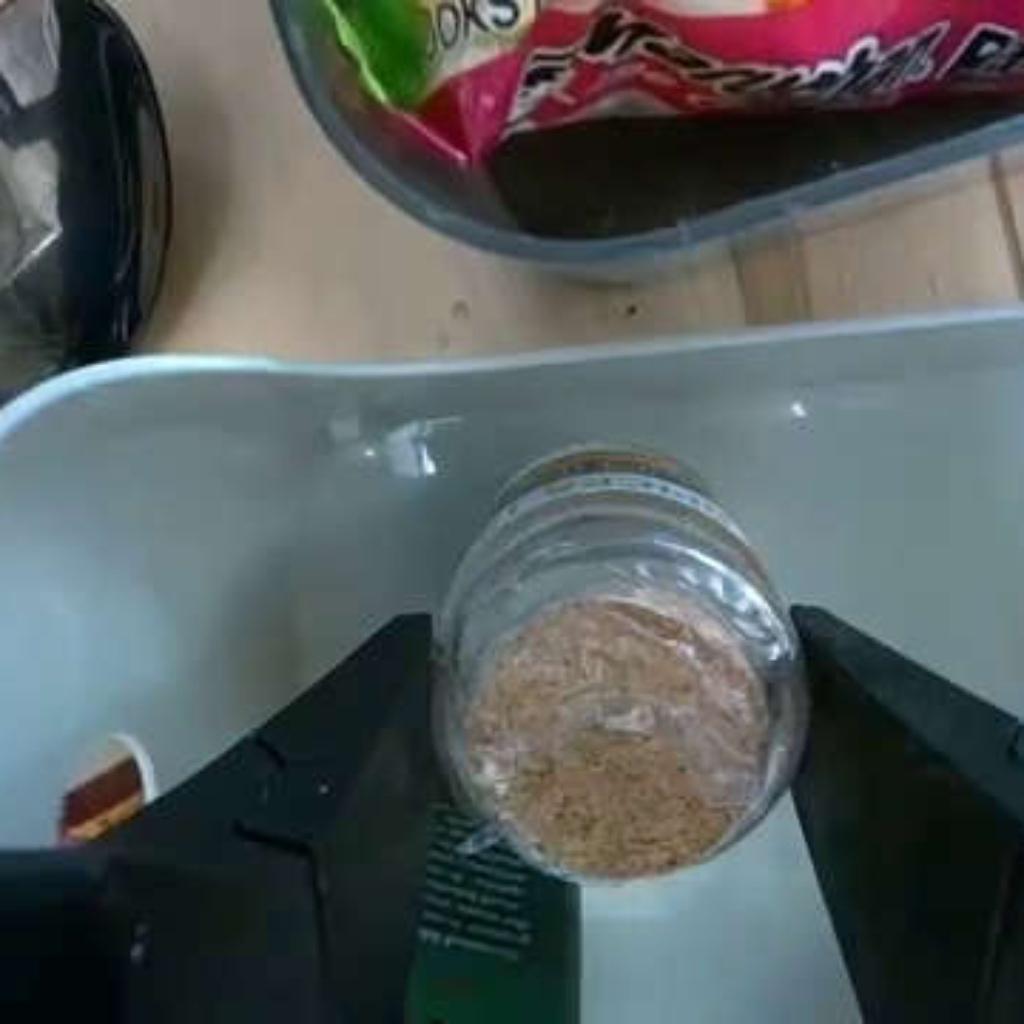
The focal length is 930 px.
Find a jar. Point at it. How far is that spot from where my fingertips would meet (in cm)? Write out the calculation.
Where the fingertips would meet: at (621, 659), depth: about 10.9 cm
Jar: at (618, 698), depth: about 8.8 cm
Forward = object depth - fingertip depth = 8.8 - 10.9 = -2.1 cm
Right of the fingertips: about -0.2 cm
Down from the fingertips: about 0.0 cm
Straight-line distance = sqrt(forward^2 + right^2 + down^2) = sqrt((-2.1)^2 + (-0.2)^2 + 0.0^2) = 2.1 cm
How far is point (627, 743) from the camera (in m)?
0.089
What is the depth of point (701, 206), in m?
0.145
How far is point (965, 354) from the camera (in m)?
0.140
